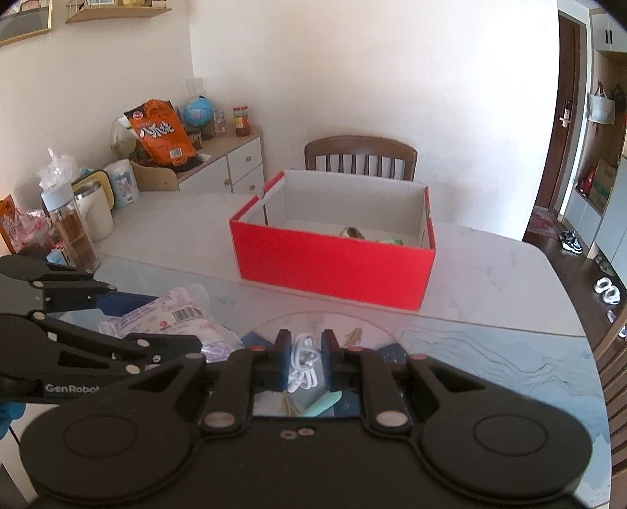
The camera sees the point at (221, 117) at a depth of 120.9cm.
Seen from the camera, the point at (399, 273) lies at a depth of 36.2cm.
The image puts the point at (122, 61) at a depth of 72.0cm.
